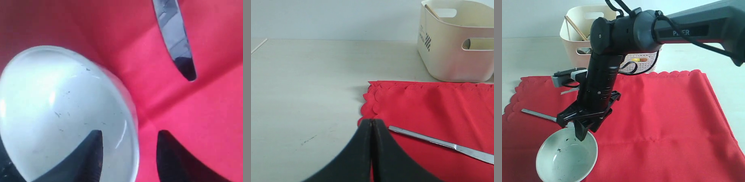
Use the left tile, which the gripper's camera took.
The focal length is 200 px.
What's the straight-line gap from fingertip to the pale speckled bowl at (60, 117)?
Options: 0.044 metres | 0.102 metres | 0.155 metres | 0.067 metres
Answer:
0.102 metres
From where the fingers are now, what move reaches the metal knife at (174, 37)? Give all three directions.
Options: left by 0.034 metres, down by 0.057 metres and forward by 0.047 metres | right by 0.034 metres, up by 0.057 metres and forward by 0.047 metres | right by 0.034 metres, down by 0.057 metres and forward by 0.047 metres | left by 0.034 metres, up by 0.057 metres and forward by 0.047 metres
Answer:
right by 0.034 metres, up by 0.057 metres and forward by 0.047 metres
